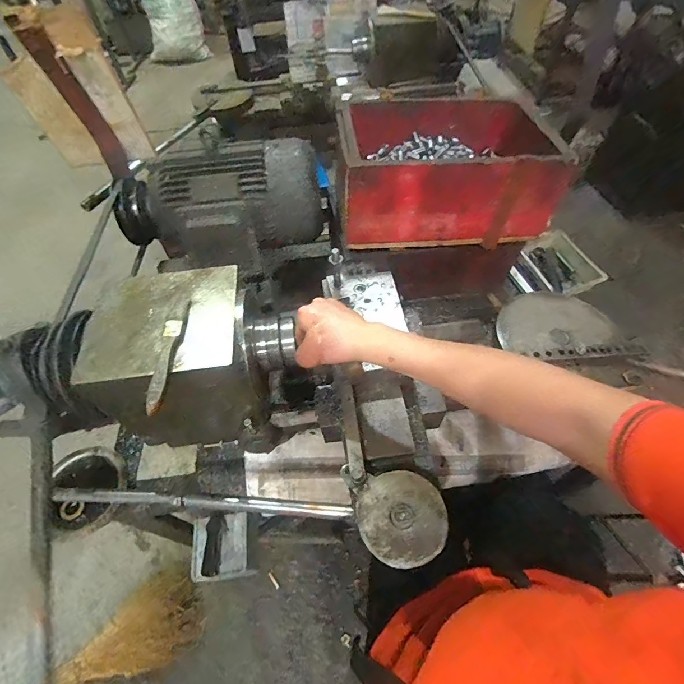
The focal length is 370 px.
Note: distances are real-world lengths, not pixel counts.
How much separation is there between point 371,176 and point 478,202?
185 millimetres

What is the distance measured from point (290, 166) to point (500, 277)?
0.53 m

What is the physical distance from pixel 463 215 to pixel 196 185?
17.95 inches

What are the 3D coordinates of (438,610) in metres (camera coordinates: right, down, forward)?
(0.122, 0.340, 0.472)

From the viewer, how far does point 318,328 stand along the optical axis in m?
0.42

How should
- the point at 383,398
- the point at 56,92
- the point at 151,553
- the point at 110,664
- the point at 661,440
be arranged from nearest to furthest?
the point at 661,440
the point at 383,398
the point at 56,92
the point at 110,664
the point at 151,553

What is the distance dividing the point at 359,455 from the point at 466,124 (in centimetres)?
67.1

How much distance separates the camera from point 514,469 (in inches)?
24.05

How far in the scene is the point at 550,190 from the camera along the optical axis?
0.60 m

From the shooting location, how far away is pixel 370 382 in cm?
52.3

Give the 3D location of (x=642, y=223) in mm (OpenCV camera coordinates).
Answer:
(1693, -667, 2097)

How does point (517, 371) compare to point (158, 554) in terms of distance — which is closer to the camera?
point (517, 371)

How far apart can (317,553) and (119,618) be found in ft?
1.93

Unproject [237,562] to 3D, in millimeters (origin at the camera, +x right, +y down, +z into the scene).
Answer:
(-169, 359, 607)

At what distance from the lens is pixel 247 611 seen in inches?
44.02

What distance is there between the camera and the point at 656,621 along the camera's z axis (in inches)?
8.49

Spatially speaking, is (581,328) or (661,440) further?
(581,328)

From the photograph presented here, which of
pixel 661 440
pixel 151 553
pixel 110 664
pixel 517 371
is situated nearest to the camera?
pixel 661 440

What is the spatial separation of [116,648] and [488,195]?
4.768 feet

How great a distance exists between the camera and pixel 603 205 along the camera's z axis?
2182 mm

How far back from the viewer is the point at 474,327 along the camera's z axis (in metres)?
0.62

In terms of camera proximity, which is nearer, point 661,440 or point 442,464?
point 661,440

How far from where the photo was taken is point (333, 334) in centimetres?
42.0
